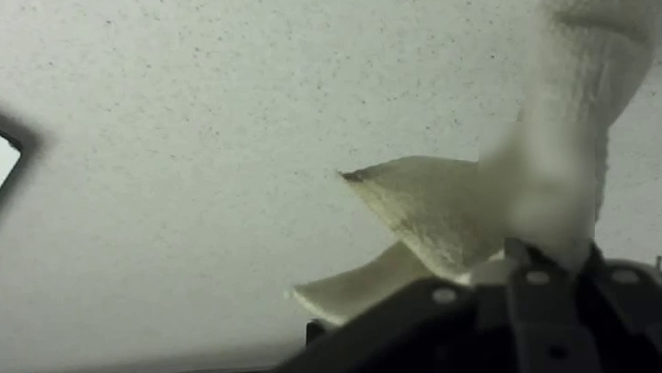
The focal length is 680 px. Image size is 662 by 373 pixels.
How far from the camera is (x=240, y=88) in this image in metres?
0.437

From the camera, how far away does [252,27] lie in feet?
1.324

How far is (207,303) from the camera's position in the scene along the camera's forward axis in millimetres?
608

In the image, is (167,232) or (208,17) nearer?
(208,17)

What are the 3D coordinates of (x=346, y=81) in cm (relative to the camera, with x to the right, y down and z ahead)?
(1.0, -6.6, 42.1)

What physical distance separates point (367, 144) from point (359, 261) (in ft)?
0.400

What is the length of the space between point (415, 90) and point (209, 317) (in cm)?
31.2

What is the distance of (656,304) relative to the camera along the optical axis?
0.371 feet

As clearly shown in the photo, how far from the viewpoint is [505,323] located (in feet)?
0.389

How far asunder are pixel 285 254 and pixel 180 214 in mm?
86

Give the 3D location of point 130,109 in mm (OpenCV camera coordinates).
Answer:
(-131, -51, 463)

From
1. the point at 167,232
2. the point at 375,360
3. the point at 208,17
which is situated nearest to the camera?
the point at 375,360

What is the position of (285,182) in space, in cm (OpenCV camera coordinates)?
(-3.1, -0.3, 49.0)

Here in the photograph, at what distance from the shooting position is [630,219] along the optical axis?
1.534ft

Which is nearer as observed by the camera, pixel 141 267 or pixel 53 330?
pixel 141 267

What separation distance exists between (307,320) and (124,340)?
0.184m

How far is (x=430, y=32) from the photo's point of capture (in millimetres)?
387

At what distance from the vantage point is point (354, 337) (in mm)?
110

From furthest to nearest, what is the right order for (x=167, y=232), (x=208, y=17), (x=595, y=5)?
(x=167, y=232) → (x=208, y=17) → (x=595, y=5)

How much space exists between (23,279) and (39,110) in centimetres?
20.1

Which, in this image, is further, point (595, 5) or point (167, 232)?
point (167, 232)

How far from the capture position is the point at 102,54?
0.435 metres

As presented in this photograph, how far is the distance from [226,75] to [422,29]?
0.127 metres
